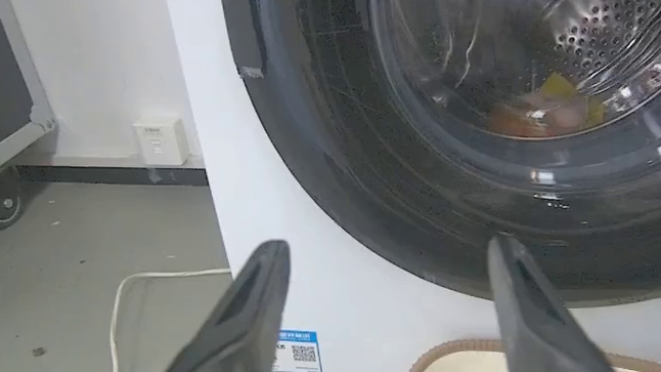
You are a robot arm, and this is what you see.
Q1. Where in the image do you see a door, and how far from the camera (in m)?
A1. (x=564, y=18), 0.381 m

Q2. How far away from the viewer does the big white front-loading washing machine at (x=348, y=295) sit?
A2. 0.518 m, roughly.

